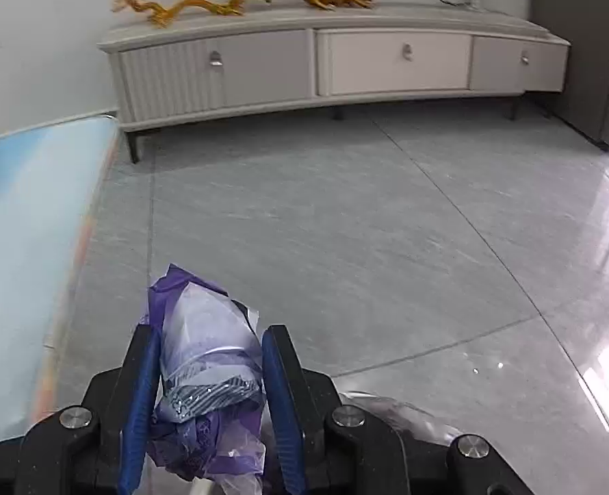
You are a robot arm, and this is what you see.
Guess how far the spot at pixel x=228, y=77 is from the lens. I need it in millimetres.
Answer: 1172
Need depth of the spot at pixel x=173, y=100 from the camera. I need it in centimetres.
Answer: 116.8
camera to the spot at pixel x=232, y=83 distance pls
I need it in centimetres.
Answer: 118.9
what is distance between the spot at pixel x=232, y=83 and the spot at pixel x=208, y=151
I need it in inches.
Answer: 9.5
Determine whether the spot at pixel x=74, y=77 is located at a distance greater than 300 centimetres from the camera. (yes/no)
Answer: No.
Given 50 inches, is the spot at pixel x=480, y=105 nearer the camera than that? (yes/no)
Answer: No.
